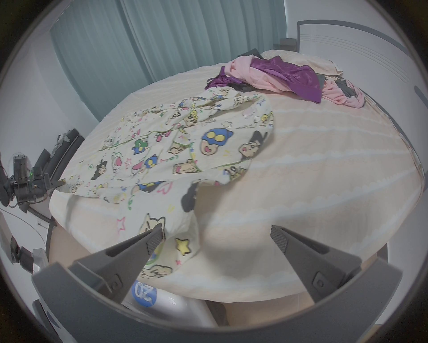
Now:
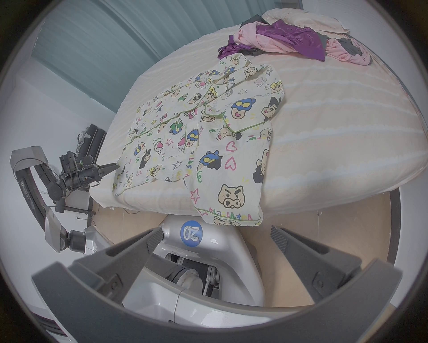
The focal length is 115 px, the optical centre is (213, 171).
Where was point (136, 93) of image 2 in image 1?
[119, 110]
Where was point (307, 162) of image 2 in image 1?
hidden
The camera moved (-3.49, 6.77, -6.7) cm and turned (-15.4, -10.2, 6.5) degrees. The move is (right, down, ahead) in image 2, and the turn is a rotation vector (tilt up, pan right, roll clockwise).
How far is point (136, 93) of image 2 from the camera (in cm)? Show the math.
Match in image 1: (119, 110)
Lens distortion: too large to triangulate
Depth by eye ≈ 71.2 cm
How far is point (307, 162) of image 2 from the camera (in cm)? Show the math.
Match in image 1: hidden, so can't triangulate
Depth by eye ≈ 16.0 cm
